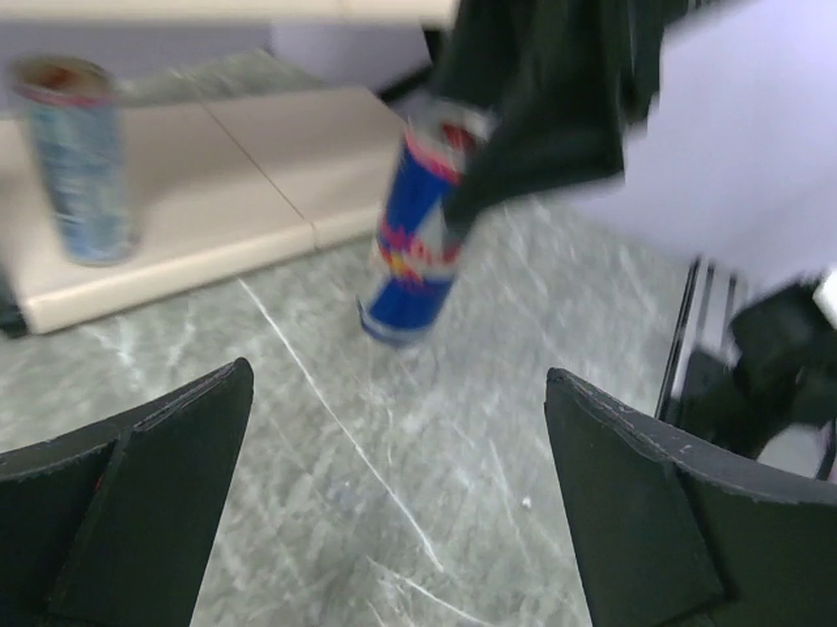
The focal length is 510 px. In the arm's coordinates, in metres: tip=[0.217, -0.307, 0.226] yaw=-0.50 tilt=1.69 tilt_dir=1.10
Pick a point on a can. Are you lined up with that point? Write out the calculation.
Can: pixel (68, 94)
Where the gripper would land, going straight down: (319, 606)
Error right in the picture ≈ -0.197 m
Error up in the picture ≈ 0.207 m
Picture right, in the arm's axes = (cos(yaw), sin(yaw)) = (cos(-0.50), sin(-0.50)) = (0.878, -0.479)
Picture up, in the arm's axes = (-sin(yaw), cos(yaw)) = (0.479, 0.878)
Move = error right × picture right + error up × picture up = -0.197 × (0.878, -0.479) + 0.207 × (0.479, 0.878) = (-0.074, 0.276) m
Target = tip + move = (0.217, -0.307) + (-0.074, 0.276) = (0.143, -0.031) m
Distance to move = √((-0.074)² + 0.276²) = 0.286 m
Lined up (within 0.02 m)? 0.286 ≥ 0.02, so no
